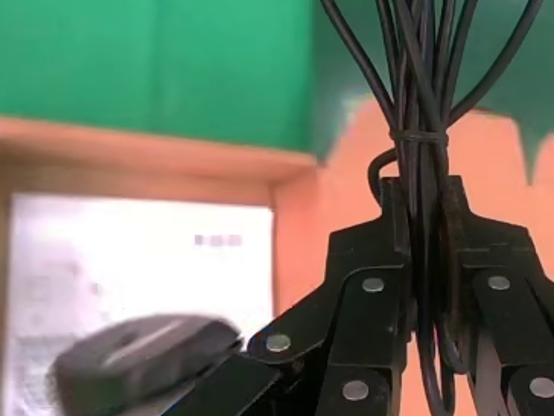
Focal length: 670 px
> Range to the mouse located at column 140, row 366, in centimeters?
38.8 cm.
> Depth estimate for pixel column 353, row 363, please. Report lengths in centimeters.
9.6 cm.
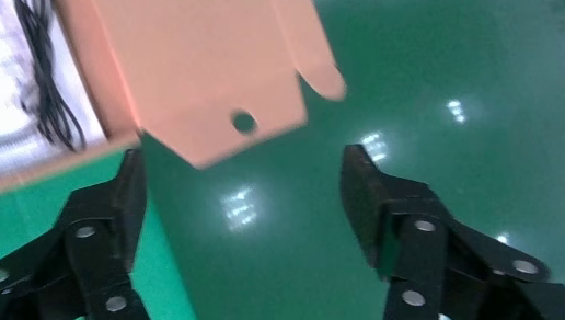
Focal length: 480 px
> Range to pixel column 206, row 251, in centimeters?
44.4 cm.
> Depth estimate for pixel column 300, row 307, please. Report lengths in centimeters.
51.4 cm.
